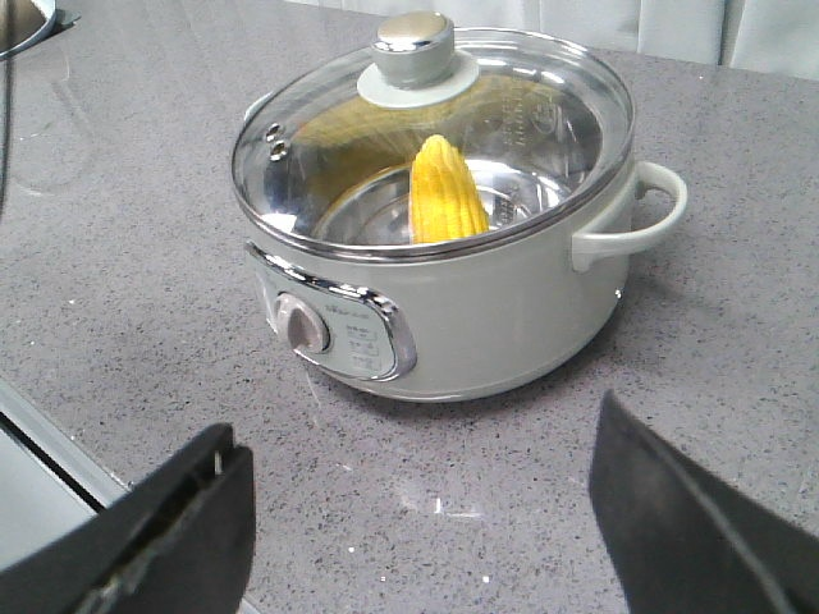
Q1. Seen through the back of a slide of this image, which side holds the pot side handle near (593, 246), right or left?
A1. left

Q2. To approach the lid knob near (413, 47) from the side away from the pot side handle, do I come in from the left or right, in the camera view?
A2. left

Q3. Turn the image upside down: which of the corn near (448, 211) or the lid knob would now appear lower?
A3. the lid knob

